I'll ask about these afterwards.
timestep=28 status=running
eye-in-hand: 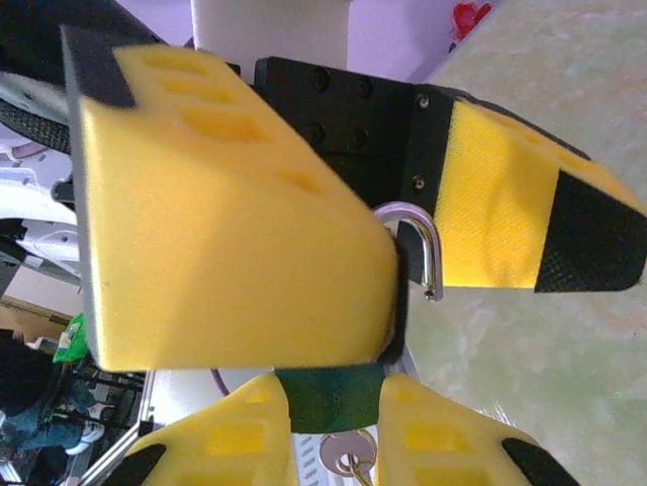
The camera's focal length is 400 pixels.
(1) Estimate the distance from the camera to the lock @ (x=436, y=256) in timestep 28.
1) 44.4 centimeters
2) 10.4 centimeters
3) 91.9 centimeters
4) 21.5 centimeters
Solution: 2
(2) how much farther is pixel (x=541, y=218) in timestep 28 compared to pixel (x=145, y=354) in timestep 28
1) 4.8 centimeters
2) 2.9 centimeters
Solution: 1
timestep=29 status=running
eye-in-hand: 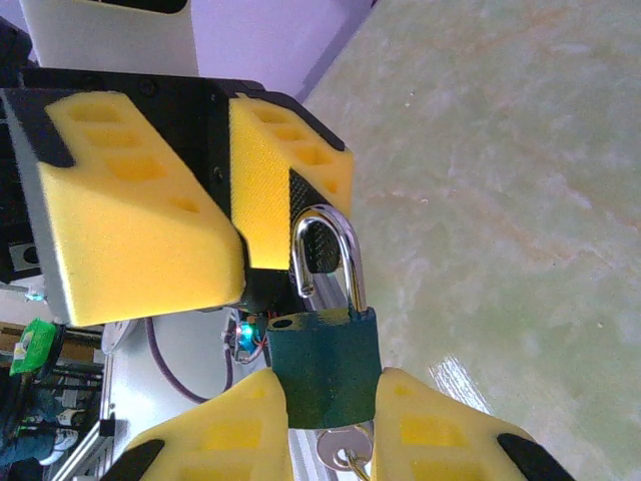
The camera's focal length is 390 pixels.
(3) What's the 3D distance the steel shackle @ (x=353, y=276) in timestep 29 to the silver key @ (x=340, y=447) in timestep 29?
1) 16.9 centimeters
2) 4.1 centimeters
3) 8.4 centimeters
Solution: 2
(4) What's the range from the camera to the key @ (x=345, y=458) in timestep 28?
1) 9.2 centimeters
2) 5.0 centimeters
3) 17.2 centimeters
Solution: 1
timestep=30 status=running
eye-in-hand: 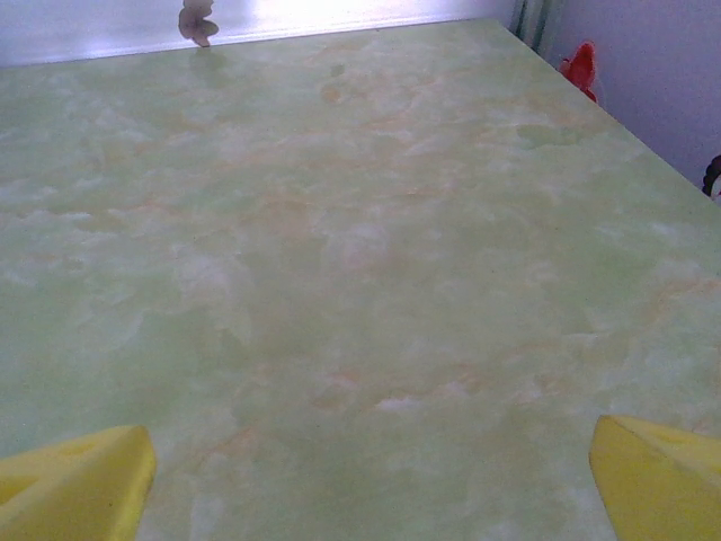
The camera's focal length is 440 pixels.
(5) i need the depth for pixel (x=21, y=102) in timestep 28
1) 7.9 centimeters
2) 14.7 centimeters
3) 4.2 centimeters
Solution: 2
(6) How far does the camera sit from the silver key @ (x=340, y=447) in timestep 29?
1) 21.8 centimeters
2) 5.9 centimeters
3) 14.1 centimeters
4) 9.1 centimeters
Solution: 4
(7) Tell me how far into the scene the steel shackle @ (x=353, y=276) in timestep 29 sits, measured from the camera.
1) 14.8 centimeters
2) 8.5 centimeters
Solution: 2
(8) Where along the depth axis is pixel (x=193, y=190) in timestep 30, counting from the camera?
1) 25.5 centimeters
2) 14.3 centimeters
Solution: 1
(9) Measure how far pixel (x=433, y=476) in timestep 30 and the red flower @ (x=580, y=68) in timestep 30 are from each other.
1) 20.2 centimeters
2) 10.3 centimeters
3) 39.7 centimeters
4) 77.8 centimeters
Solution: 3
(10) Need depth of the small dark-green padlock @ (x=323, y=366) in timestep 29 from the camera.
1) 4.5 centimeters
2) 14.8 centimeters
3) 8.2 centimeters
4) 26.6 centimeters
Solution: 3
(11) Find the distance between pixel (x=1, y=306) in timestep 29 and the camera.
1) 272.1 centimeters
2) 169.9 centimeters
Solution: 1
